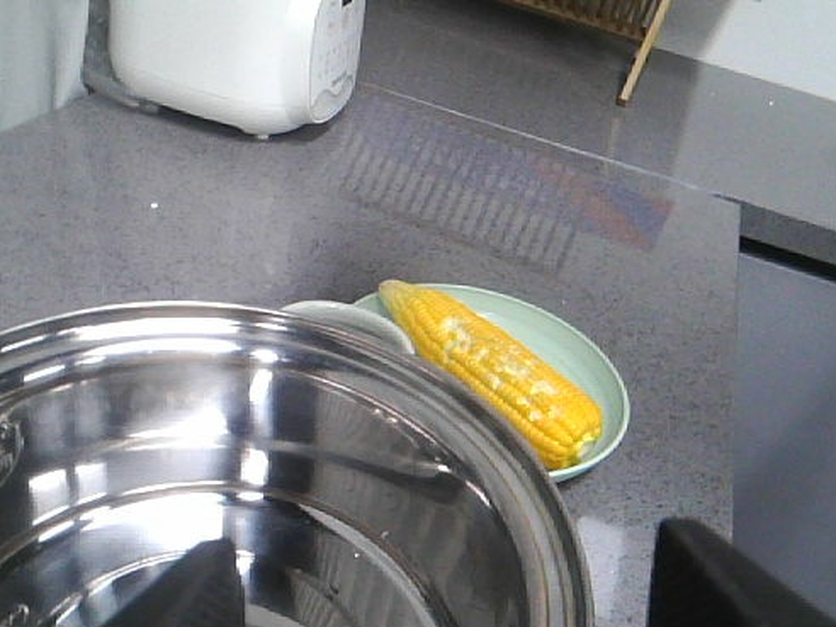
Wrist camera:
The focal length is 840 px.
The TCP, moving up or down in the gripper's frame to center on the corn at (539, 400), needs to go 126 mm down.
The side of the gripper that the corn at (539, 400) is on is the right.
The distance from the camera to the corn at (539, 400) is 493 mm.
